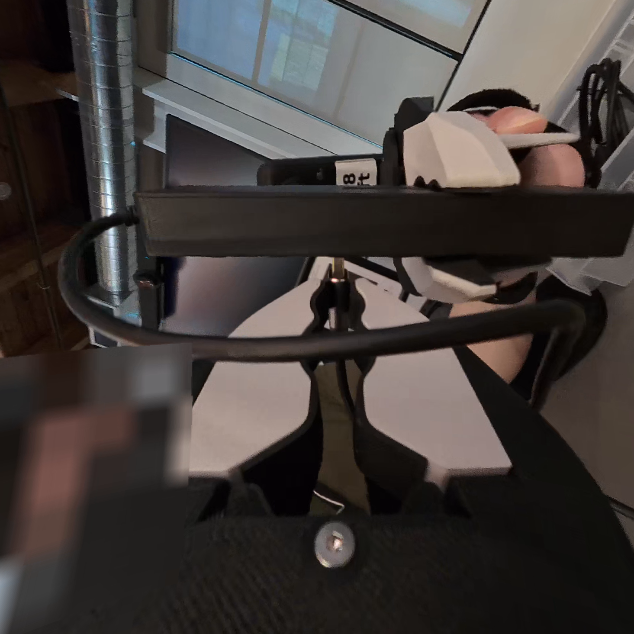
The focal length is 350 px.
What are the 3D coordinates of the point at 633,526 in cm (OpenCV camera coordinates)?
(22.6, 14.7, 23.9)

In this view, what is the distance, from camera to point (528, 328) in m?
0.06

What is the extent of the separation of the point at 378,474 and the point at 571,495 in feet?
0.11

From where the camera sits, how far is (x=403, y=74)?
2327 millimetres

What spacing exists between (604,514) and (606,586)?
1.1cm

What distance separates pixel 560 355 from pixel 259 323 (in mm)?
80

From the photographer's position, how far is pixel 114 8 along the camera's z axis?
1.94 m

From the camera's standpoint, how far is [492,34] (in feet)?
6.62

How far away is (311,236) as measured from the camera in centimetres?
11.9

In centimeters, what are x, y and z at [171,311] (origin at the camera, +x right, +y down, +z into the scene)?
(-84.4, -4.6, 211.7)

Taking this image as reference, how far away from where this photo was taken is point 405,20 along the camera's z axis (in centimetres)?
215.0

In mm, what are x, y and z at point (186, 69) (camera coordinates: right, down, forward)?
(-983, -1911, 2650)

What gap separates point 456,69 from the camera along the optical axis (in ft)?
7.17

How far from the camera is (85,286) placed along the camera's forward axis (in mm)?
3772

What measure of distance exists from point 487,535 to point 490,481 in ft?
0.04

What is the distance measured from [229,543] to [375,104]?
297.0 cm

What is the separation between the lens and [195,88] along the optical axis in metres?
2.72
